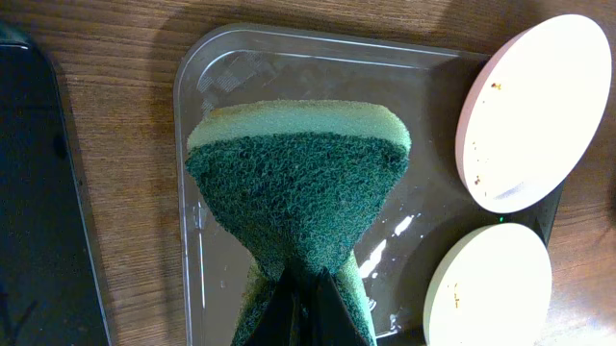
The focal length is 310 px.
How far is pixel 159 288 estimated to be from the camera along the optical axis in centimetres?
23.3

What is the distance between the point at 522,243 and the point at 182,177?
0.366 m

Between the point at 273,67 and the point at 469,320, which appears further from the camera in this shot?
the point at 469,320

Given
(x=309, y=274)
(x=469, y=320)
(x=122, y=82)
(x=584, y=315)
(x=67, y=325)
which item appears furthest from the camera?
(x=584, y=315)

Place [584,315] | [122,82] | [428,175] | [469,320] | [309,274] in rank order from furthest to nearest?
[584,315], [469,320], [428,175], [122,82], [309,274]

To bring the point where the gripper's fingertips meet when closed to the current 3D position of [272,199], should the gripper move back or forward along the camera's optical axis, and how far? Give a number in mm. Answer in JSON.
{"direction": "back", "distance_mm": 22}

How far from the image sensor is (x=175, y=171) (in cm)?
21.8

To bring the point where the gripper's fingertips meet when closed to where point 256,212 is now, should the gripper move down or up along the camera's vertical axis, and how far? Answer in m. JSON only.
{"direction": "up", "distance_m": 0.024}

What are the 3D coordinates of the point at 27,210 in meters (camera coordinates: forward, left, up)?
(0.190, 0.173, -0.022)

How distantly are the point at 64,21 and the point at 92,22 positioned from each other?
0.046ft

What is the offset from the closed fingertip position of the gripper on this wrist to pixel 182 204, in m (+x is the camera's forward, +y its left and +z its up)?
(0.122, 0.087, 0.012)

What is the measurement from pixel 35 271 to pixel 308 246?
218mm

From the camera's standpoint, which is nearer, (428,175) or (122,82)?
(122,82)

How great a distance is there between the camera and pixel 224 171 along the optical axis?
2.81 inches

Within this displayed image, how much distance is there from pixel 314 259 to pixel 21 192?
20.4 centimetres

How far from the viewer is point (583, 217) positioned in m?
0.426

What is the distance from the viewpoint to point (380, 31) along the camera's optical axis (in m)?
0.248

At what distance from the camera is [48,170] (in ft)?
0.619

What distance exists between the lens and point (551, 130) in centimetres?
33.6

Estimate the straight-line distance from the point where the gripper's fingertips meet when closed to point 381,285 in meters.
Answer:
0.246

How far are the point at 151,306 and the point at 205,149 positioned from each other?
217mm

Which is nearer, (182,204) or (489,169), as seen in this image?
(182,204)

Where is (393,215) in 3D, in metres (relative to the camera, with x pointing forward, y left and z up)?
(0.298, -0.080, -0.040)

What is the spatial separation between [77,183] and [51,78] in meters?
0.064

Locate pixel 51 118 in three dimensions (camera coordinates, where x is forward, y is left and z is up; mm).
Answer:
(183, 153, 33)

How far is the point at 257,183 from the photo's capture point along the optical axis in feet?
0.235

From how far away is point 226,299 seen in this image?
0.835 feet
